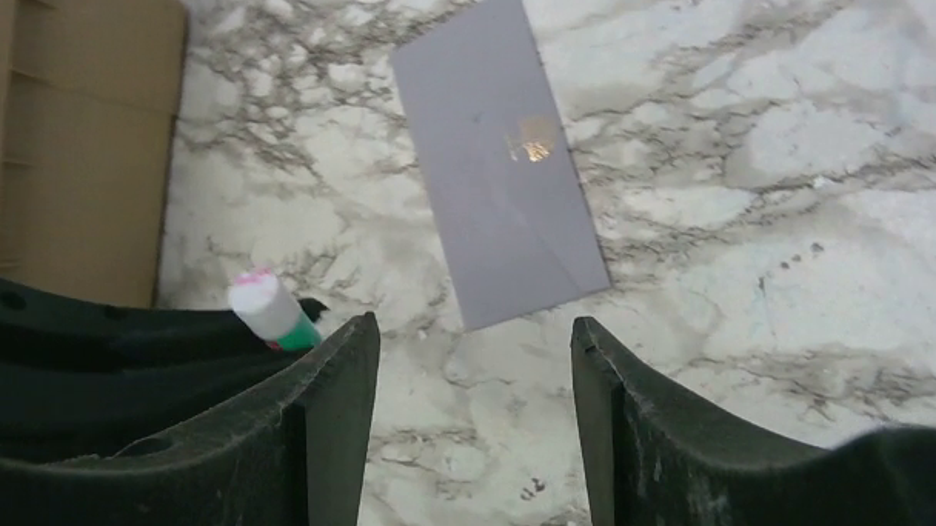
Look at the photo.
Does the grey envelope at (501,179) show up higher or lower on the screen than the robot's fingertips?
In the picture, the grey envelope at (501,179) appears higher than the robot's fingertips.
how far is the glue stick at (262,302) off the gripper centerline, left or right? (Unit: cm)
From here, 7.9cm left.
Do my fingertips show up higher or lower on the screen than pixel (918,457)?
The fingertips are higher in the photo.
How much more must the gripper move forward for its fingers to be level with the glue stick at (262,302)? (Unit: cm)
4.7cm along the approach axis.
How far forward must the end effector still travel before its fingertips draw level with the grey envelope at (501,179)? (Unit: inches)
Looks like 9.0in.
